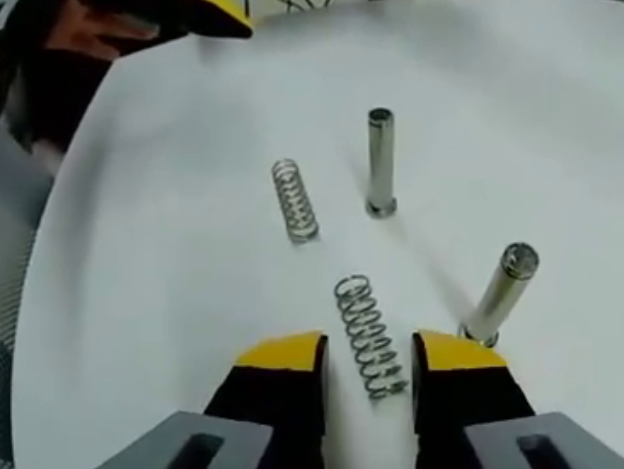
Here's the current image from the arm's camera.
[request] Of the two, point x=98, y=195 and point x=621, y=314, which is closest to the camera?
[reply] Point x=621, y=314.
[request] Is point x=96, y=347 nearer the camera than point x=219, y=87 is?
[reply] Yes.
[request] I'm trying to figure out if point x=222, y=273 or point x=476, y=166 is closer to the camera. Which?
[reply] Point x=222, y=273.
[request] Depth to point x=227, y=203, please.
[reply] 8.1in.
[request] what's the real distance point x=227, y=203 to point x=219, y=87
[reply] 6.4in.
